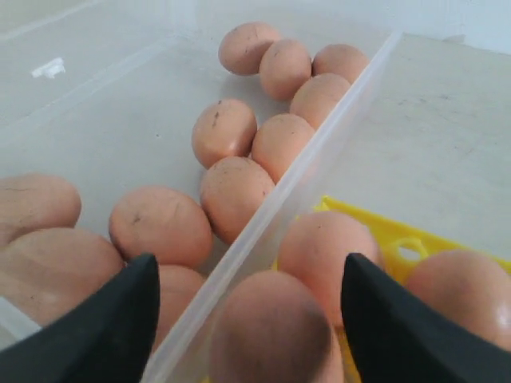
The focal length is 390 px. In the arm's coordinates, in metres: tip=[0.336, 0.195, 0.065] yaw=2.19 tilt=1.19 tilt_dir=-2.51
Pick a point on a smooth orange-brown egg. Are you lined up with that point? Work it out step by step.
Smooth orange-brown egg: pixel (316, 245)
Going straight down, the gripper lands at: (252, 287)
Offset right in the image ≈ 0.025 m
Offset up in the image ≈ 0.024 m
Image right, in the arm's axes = (cos(yaw), sin(yaw)) = (cos(2.19), sin(2.19)) = (-0.580, 0.814)
Image up, in the arm's axes = (-sin(yaw), cos(yaw)) = (-0.814, -0.580)
Move = offset right × image right + offset up × image up = 0.025 × (-0.580, 0.814) + 0.024 × (-0.814, -0.580) = (-0.034, 0.006) m
Target = tip + move = (0.336, 0.195) + (-0.034, 0.006) = (0.302, 0.201) m
Distance to move = √((-0.034)² + 0.006²) = 0.035 m
Lined up (within 0.02 m)? 0.035 ≥ 0.02, so no
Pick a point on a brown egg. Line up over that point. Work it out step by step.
Brown egg: pixel (226, 127)
Going straight down, the gripper lands at: (252, 287)
Offset right in the image ≈ -0.017 m
Offset up in the image ≈ 0.133 m
Image right, in the arm's axes = (cos(yaw), sin(yaw)) = (cos(2.19), sin(2.19)) = (-0.580, 0.814)
Image up, in the arm's axes = (-sin(yaw), cos(yaw)) = (-0.814, -0.580)
Move = offset right × image right + offset up × image up = -0.017 × (-0.580, 0.814) + 0.133 × (-0.814, -0.580) = (-0.098, -0.091) m
Target = tip + move = (0.336, 0.195) + (-0.098, -0.091) = (0.238, 0.104) m
Distance to move = √((-0.098)² + (-0.091)²) = 0.134 m
Lined up before moving (within 0.02 m)? 0.134 ≥ 0.02, so no
